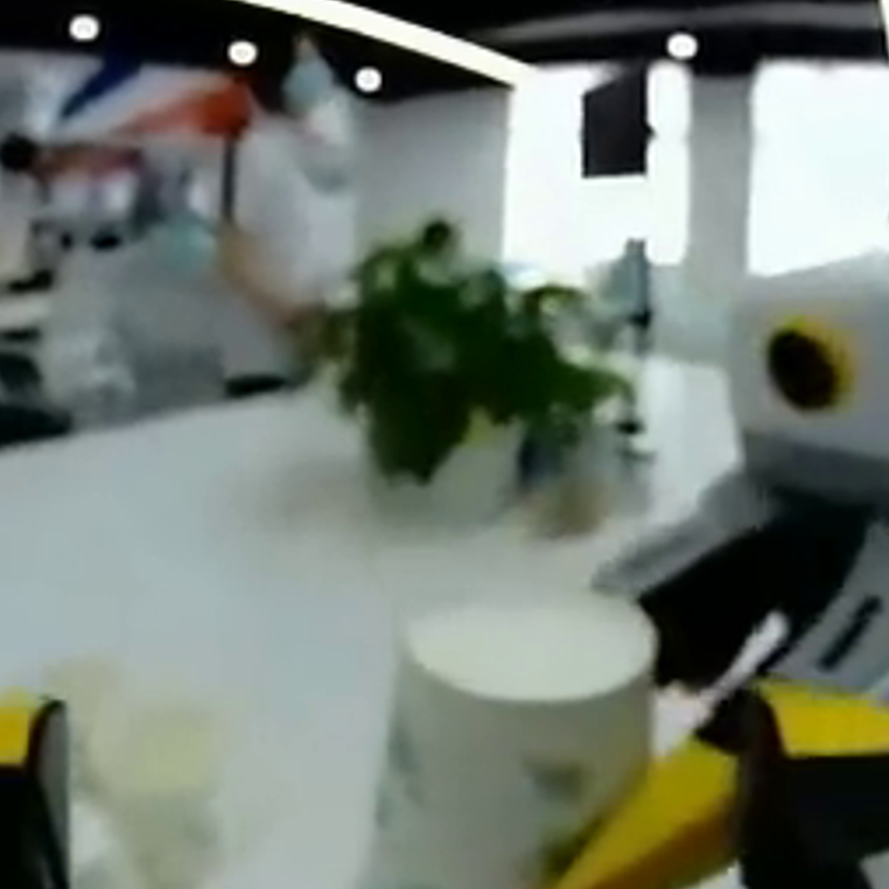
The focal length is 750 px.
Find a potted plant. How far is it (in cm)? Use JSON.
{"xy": [460, 365], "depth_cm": 76.8}
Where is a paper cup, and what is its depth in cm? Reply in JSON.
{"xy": [523, 698], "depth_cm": 11.9}
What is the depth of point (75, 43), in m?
4.549
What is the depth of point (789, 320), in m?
0.169
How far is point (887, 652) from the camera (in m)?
0.128
